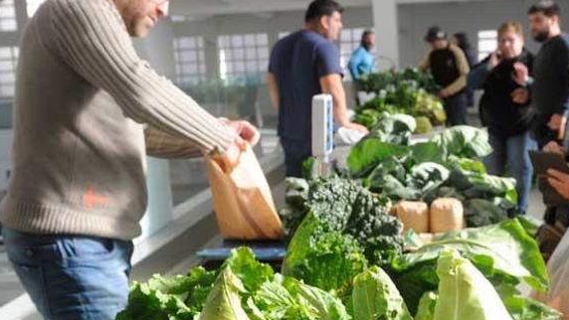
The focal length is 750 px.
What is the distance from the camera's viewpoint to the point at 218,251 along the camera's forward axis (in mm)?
2274

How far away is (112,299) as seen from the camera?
6.67ft

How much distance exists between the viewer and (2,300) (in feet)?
13.5

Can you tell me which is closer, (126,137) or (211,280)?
(211,280)

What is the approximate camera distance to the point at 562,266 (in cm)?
225

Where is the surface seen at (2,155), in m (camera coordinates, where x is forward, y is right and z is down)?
(5.66, -2.05, -0.03)

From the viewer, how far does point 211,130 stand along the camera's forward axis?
6.74 feet

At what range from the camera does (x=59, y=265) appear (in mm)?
1975

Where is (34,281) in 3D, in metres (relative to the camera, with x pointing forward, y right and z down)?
(2.02, -0.65, 0.32)

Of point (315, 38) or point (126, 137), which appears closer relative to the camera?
point (126, 137)

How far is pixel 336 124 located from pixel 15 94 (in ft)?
8.86

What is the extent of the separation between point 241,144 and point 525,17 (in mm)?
20817

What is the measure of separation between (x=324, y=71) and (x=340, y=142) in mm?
466

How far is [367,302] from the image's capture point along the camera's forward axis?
120 cm

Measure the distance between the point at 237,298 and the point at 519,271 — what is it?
2.38 ft

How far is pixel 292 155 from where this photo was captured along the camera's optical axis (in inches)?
188

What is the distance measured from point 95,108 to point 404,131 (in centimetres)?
209

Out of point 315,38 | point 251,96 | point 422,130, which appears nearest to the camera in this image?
point 315,38

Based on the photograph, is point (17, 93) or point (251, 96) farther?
point (251, 96)

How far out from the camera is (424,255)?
1.58 meters

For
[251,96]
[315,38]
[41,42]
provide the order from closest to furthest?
[41,42] < [315,38] < [251,96]

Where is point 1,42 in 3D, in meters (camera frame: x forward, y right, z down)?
(24.49, -8.83, -3.66)

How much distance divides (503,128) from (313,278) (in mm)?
4366
